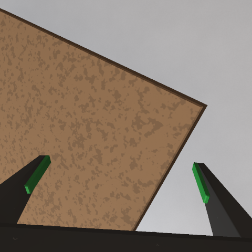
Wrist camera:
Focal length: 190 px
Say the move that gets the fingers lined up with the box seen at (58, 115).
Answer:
Left: 1.7 inches and up: 1.1 inches
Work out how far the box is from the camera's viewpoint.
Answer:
4.9 inches
